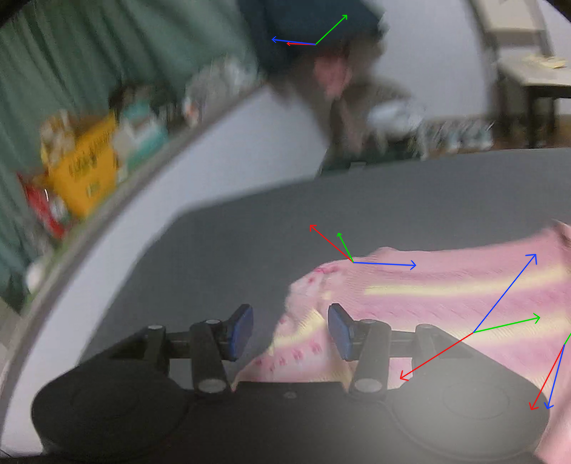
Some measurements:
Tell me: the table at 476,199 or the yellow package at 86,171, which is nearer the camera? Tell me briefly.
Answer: The table, by the look of it.
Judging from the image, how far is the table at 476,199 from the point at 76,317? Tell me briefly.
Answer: approx 71.5 centimeters
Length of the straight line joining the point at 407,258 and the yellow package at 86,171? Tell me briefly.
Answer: About 98.3 centimeters apart.
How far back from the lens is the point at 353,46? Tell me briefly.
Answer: Estimated at 103.6 centimeters.
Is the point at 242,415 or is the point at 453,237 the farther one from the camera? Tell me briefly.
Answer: The point at 453,237 is farther.
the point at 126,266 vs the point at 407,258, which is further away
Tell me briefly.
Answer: The point at 126,266 lies farther out.
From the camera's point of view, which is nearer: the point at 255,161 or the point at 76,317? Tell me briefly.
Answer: The point at 76,317, it seems.
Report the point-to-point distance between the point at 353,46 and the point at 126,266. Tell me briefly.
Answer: About 136.4 centimeters, straight-line.
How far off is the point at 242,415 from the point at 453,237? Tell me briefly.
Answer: ~23.2 centimeters
